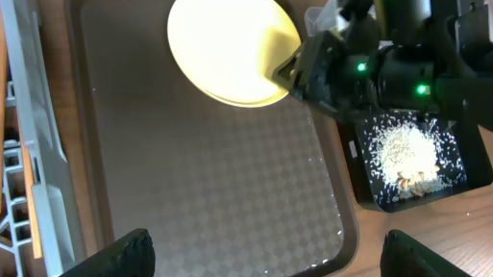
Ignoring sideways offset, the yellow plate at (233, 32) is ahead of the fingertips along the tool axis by 372 millimetres.
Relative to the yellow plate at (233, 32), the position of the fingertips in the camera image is lower.
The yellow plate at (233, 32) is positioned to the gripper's left.
